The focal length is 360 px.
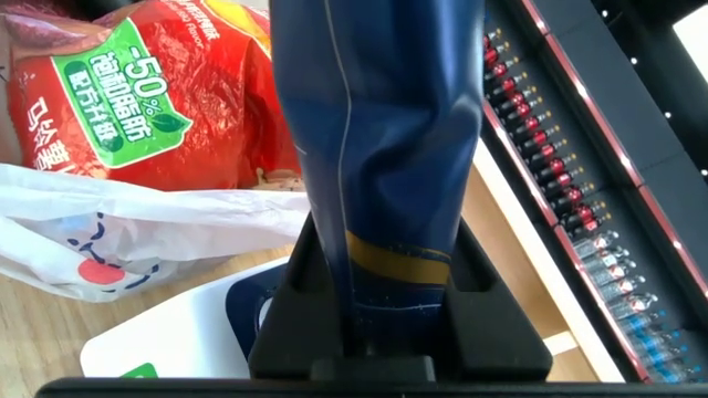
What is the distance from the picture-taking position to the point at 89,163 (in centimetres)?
13.6

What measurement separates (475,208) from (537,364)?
390 mm

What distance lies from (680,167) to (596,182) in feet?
1.291

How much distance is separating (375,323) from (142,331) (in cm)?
10.1

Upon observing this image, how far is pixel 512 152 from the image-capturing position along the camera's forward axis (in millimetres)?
1881

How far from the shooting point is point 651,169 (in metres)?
1.789

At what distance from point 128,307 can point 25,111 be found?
8.8cm

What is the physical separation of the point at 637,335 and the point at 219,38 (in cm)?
231.0

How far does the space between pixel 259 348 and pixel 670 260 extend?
231.9 centimetres

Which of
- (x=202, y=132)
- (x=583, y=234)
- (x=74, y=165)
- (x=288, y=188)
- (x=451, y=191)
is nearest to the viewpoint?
(x=451, y=191)

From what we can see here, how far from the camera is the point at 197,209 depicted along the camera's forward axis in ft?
0.428

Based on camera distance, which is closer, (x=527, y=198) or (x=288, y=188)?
(x=288, y=188)

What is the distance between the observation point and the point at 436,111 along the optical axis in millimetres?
48

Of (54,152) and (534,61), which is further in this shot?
(534,61)

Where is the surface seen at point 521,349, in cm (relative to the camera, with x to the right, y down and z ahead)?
(3.1, 2.7, 6.5)

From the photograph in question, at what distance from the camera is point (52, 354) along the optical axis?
0.427 ft

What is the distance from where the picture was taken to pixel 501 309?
2.90 inches

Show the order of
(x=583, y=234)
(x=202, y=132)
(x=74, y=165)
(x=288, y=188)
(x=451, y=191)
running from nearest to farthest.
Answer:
1. (x=451, y=191)
2. (x=74, y=165)
3. (x=202, y=132)
4. (x=288, y=188)
5. (x=583, y=234)

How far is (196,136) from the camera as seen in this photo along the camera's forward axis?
0.159m

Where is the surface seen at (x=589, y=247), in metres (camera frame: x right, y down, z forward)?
(1.202, 0.236, 1.827)

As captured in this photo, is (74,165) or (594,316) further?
(594,316)

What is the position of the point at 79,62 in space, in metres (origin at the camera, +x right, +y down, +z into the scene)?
(-0.108, -0.055, 0.141)

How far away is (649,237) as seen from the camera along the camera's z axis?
1.800 metres
